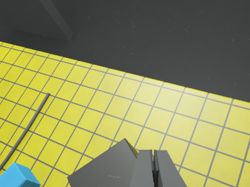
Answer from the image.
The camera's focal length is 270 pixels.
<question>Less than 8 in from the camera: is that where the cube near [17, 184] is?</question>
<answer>no</answer>
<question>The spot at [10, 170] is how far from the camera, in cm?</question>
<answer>I'd estimate 28.2 cm.</answer>
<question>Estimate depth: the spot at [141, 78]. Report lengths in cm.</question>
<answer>Around 32.3 cm.</answer>
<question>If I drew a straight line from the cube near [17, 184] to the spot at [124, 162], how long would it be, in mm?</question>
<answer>My estimate is 144 mm.</answer>
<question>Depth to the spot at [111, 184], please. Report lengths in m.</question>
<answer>Estimated at 0.181 m.</answer>
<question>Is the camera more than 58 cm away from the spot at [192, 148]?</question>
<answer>no</answer>
